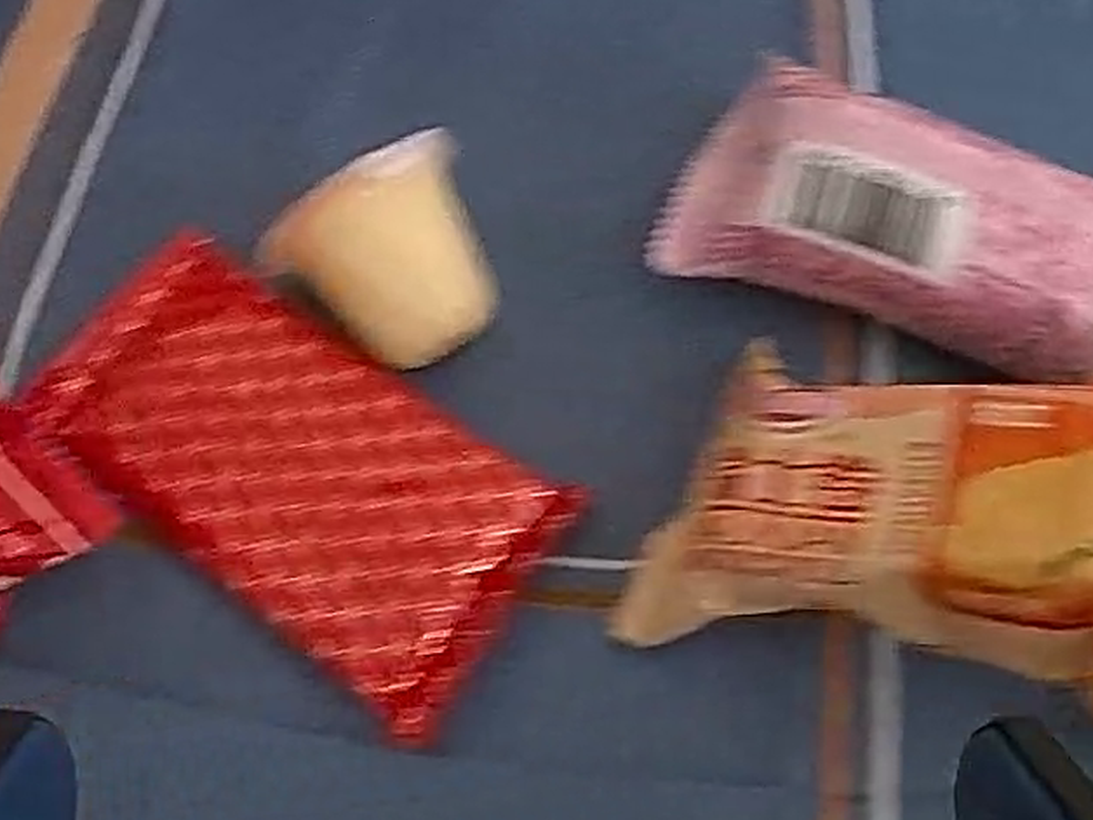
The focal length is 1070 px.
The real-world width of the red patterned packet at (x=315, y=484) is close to 5cm.
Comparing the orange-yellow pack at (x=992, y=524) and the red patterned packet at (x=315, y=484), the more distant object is the red patterned packet.
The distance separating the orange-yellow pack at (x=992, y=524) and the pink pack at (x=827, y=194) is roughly 8cm.
